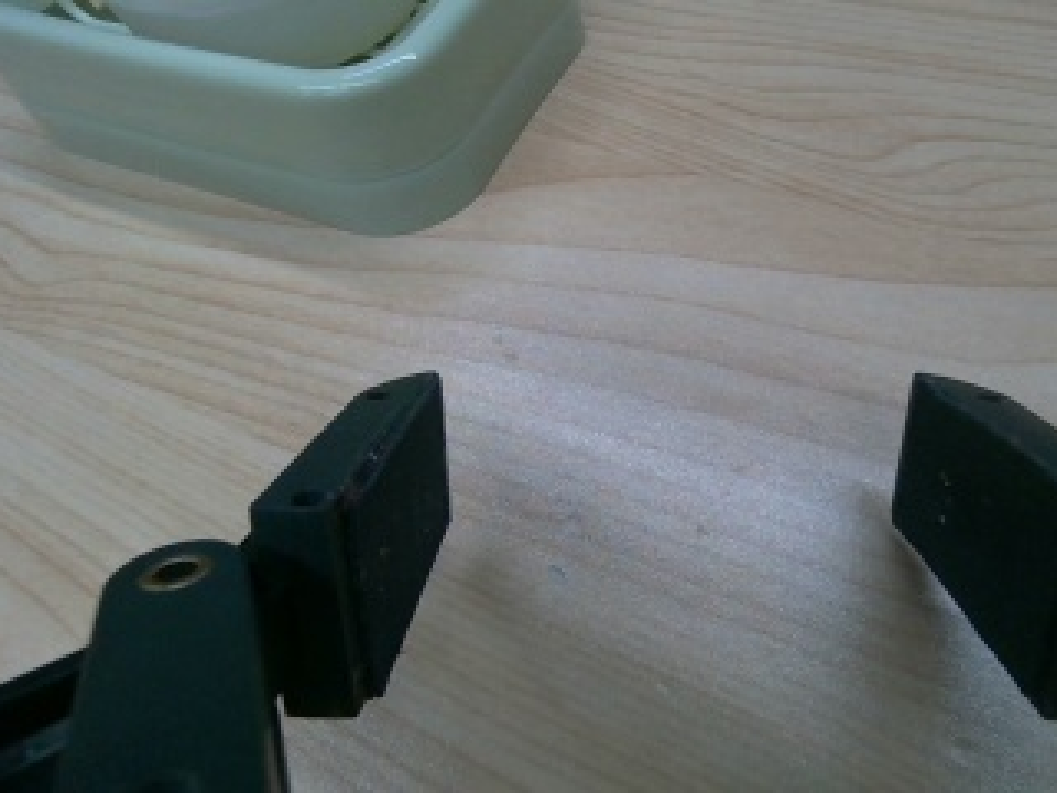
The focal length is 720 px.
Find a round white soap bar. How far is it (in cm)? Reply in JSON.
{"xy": [315, 34], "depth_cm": 13.9}
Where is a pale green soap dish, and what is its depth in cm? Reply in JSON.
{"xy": [364, 143], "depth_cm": 13.0}
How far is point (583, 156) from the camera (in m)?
0.155
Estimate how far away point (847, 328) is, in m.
0.127
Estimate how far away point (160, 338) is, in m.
0.139
